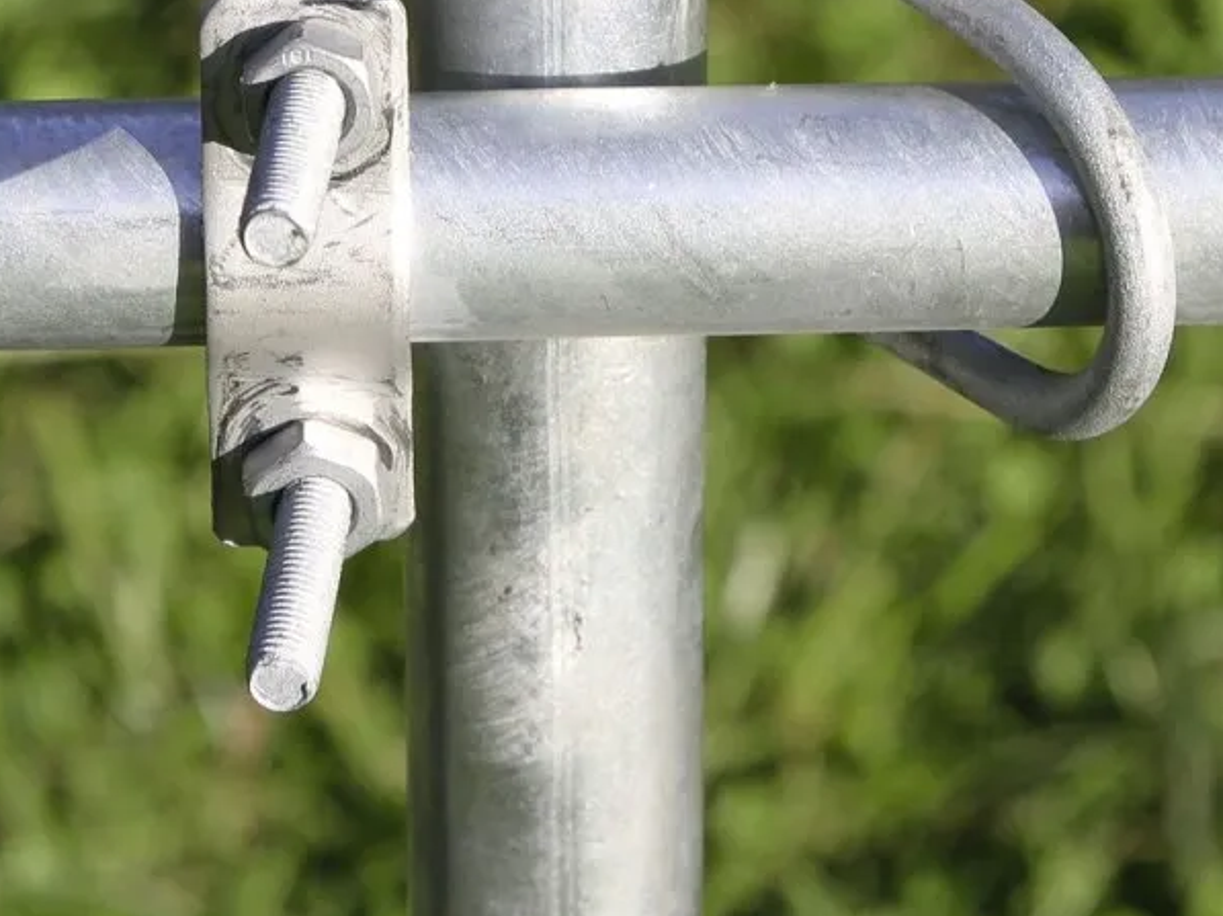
Going straight from the curved metal wire loop at x=1064, y=113 to the hex nut at x=341, y=66 covers 9.9 cm.
The metal bracket plate at x=320, y=296 appears at a camera distance of 43.5 cm.
Between the threaded bolt at x=298, y=595 and the spot at x=447, y=70, the lens is nearest to the threaded bolt at x=298, y=595.
The camera sees the hex nut at x=341, y=66 at a depth of 41.9 cm.
